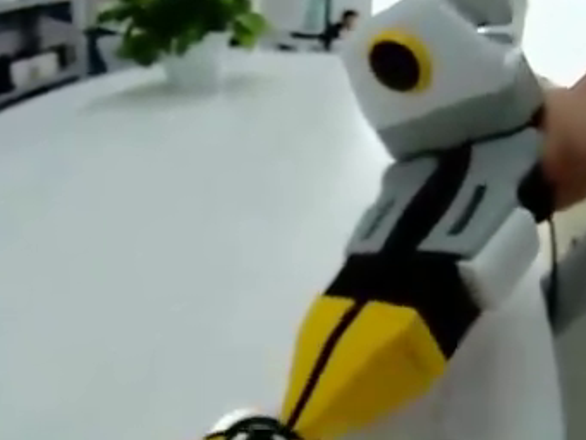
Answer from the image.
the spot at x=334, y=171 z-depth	15 inches
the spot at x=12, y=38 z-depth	65 inches
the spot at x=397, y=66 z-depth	5 inches
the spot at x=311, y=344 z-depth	5 inches
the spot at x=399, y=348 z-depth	4 inches
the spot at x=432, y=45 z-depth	5 inches
